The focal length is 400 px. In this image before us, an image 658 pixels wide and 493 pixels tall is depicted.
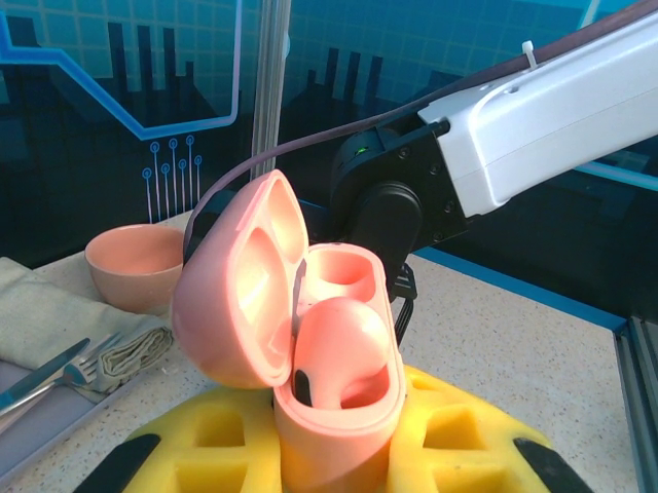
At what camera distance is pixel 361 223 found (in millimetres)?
192

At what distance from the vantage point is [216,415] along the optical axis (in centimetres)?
7.3

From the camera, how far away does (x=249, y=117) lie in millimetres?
798

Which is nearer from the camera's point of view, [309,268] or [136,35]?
[309,268]

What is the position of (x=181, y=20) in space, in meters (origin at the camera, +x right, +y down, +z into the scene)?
(-0.219, -0.335, 0.588)

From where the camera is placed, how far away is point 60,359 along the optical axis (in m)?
0.376

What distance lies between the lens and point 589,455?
15.41 inches

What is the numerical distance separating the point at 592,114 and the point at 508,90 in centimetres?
4.1

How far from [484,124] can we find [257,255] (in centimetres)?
15.5

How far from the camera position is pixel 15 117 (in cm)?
44.7

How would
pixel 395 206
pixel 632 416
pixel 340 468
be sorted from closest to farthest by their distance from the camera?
pixel 340 468, pixel 395 206, pixel 632 416

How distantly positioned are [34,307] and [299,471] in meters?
0.462

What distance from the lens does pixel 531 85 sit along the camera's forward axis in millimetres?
188

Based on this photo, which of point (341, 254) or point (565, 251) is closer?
point (341, 254)

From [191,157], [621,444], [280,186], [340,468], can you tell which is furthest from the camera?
[191,157]

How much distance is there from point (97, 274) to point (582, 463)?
0.521 metres

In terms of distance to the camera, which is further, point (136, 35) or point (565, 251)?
point (565, 251)

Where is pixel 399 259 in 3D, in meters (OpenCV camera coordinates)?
(0.035, 0.007, 0.201)

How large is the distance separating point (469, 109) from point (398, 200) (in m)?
0.056

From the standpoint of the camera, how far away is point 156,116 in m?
0.611

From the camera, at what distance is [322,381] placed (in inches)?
2.71

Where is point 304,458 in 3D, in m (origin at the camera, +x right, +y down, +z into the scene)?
(-0.004, 0.035, 0.066)
